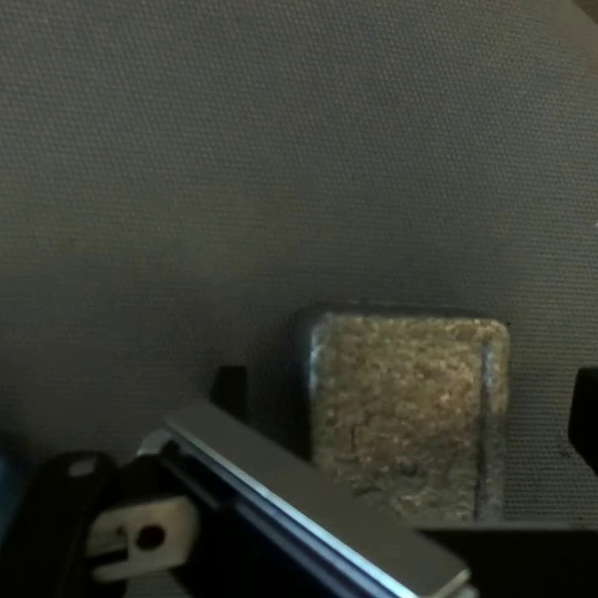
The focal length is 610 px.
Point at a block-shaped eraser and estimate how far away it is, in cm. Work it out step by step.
Position in the image: (410, 390)
Edges: (308, 416), (505, 421)
Size in the image = √((505 - 308)² + (421 - 416)²) = 197 px
Actual size ≈ 4.9 cm
Distance from the camera = focal length × actual size / size in the image = 610 × 4.9 / 197 = 15.2 cm
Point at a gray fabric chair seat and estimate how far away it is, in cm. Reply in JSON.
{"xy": [161, 167], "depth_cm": 15.4}
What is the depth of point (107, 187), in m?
0.153
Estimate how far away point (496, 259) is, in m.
0.170
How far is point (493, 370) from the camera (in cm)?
15.0
